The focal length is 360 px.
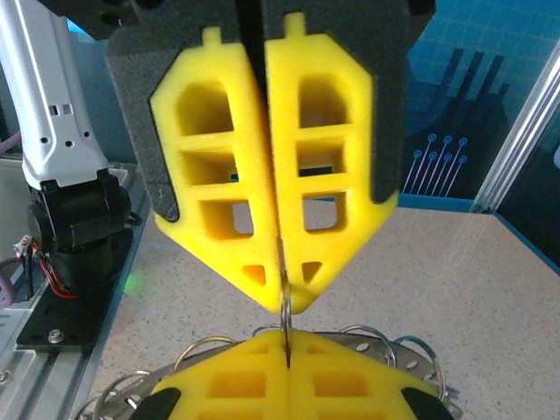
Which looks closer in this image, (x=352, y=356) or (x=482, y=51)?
(x=352, y=356)

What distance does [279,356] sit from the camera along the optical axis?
0.075m

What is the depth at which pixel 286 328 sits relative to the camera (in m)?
0.084

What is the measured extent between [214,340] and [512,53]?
72.6cm

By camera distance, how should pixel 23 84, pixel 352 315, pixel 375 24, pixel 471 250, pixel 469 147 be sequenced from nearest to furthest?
pixel 375 24
pixel 23 84
pixel 352 315
pixel 471 250
pixel 469 147

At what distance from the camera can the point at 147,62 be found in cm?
6.6

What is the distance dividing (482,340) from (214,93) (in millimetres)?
511

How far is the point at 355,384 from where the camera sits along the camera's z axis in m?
0.070

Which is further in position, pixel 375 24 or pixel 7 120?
pixel 7 120

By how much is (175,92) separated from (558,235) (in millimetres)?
819

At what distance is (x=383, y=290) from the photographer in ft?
1.660

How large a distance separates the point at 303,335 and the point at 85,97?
2.193 ft

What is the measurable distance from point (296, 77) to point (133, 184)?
62.4 cm

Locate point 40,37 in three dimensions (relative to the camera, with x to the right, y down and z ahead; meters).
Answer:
(-0.192, -0.138, 0.287)

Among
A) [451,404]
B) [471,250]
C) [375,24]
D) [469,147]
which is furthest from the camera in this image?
[469,147]

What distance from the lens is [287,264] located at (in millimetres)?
81

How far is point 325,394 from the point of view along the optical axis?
6.9 centimetres

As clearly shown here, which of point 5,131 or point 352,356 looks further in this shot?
point 5,131

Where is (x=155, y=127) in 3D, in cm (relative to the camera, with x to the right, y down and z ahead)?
(-2.4, -1.6, 7.0)

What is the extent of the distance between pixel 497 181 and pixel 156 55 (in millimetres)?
895

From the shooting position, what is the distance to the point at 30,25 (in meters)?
0.281

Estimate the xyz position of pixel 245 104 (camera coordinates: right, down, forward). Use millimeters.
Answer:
(-7, -20, 68)

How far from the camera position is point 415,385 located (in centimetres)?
6.3
